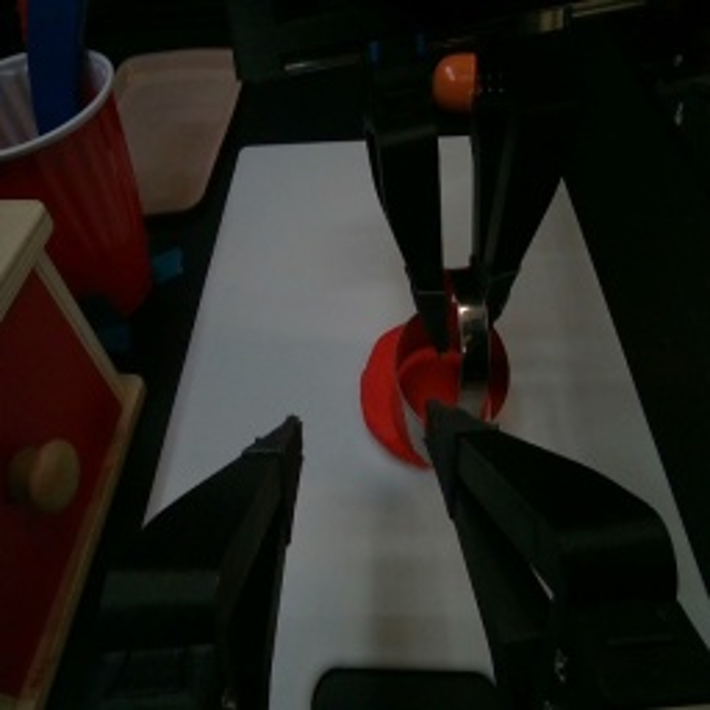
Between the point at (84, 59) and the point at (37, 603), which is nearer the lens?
The point at (37, 603)
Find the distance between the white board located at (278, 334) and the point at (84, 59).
16 cm
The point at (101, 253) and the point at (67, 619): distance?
15 cm
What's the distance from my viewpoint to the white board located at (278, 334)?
28 cm
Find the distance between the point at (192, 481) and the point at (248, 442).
3 cm
